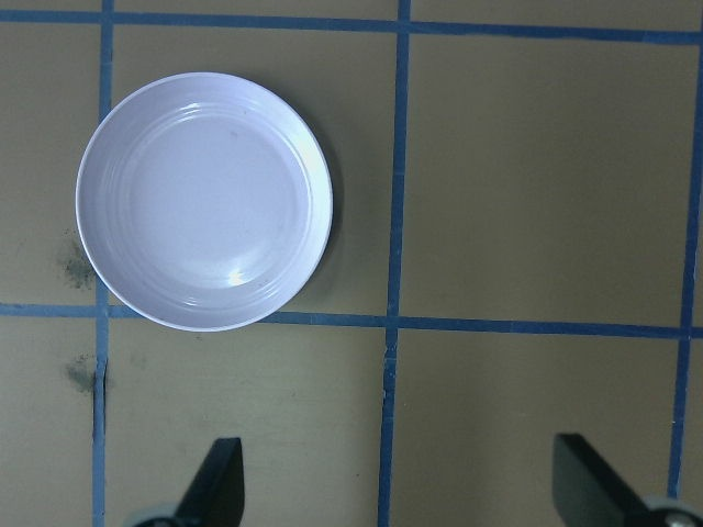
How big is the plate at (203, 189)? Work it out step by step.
Physical size ≈ 19.6 cm
Edge pixels: (203, 73), (203, 331)
Size in pixels = 331 − 73 = 258 px
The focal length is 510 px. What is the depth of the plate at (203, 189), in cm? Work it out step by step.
Distance = focal length × physical size / size in pixels = 510 × 19.6 / 258 = 38.7 cm
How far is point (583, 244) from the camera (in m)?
0.409
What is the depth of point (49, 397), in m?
0.419
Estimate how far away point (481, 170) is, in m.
0.408
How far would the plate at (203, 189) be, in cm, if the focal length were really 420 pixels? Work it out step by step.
Distance = focal length × physical size / size in pixels = 420 × 19.6 / 258 = 31.9 cm
